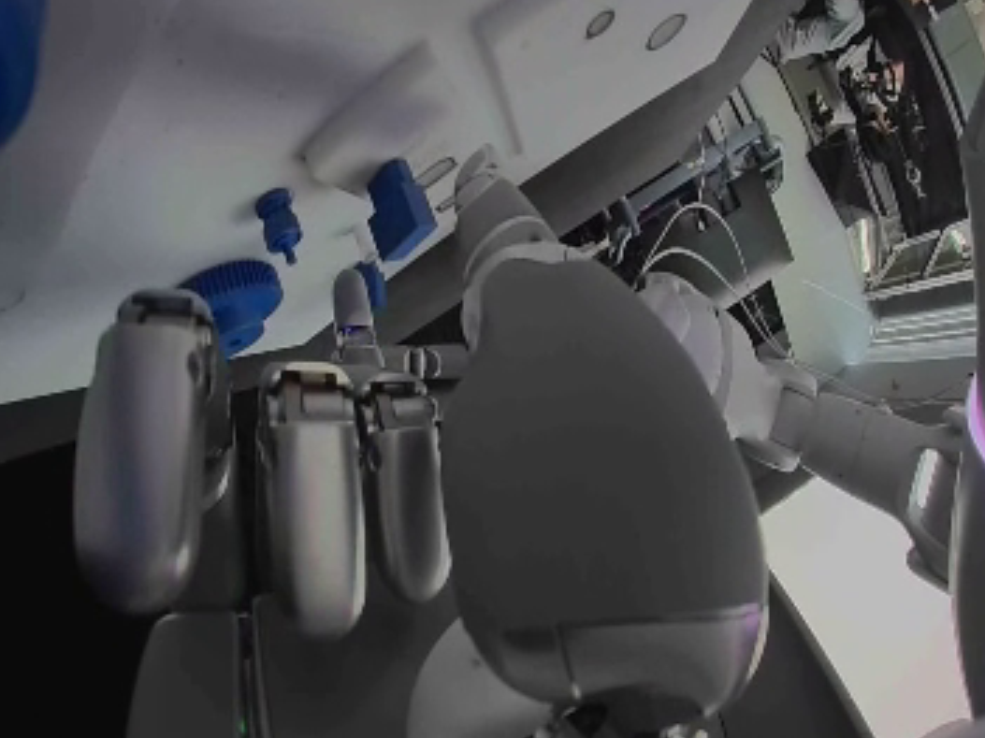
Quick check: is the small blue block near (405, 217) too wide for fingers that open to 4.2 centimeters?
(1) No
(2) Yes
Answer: 1
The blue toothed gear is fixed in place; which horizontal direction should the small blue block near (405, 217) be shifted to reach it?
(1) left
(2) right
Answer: 1
